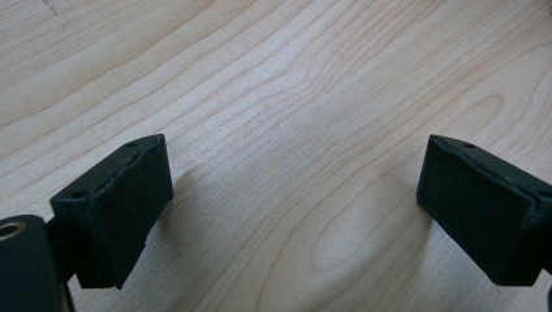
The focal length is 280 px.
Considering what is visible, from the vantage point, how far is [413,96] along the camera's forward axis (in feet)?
0.380

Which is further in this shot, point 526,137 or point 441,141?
point 526,137

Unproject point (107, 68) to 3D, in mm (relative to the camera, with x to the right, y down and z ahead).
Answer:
(-71, -37, 118)

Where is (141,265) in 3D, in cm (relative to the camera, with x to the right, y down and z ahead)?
(-4.3, 3.5, 8.9)

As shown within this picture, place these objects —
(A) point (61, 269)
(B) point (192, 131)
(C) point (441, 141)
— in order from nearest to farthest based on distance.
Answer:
(A) point (61, 269)
(C) point (441, 141)
(B) point (192, 131)

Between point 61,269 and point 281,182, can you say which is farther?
point 281,182

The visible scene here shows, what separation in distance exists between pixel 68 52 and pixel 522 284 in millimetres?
174

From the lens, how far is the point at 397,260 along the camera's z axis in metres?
0.091

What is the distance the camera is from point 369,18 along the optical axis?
132 mm

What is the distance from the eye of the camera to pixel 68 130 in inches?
4.19

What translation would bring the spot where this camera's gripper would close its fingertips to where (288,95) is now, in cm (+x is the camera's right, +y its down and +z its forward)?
(-0.5, -2.7, 0.3)

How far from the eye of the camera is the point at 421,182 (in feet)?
0.311

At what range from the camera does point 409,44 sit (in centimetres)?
12.7

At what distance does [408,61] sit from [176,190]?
0.359 ft

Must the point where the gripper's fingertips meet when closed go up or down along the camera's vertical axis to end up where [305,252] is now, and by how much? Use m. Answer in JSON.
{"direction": "down", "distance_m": 0.029}

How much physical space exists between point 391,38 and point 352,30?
0.018 m

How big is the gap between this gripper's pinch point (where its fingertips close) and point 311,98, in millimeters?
26

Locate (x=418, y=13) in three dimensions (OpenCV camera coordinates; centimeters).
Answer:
(6.8, -6.9, 13.5)

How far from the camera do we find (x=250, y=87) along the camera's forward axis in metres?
0.116

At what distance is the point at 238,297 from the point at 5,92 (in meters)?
0.122

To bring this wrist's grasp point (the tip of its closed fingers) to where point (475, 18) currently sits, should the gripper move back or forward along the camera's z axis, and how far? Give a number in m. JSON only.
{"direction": "forward", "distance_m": 0.023}

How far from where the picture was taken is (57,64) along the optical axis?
0.119 metres

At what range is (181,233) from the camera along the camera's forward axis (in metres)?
0.093

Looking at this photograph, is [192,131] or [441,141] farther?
[192,131]

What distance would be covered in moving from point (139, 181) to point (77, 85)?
72 mm

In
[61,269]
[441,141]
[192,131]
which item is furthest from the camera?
[192,131]

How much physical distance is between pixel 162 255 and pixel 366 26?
0.127 m
